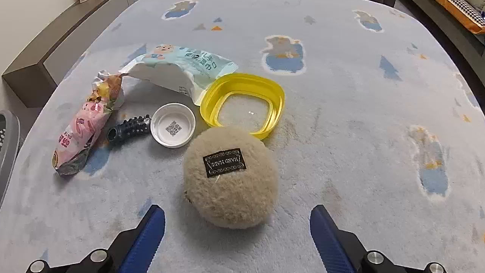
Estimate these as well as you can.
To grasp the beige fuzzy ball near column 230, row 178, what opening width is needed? ~2.5 inches
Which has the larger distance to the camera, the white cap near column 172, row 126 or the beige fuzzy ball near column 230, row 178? the white cap
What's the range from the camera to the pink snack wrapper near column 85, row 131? ~7.4 inches
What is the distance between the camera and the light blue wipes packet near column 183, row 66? ~8.1 inches
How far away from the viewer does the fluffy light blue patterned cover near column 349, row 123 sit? ~8.2 inches
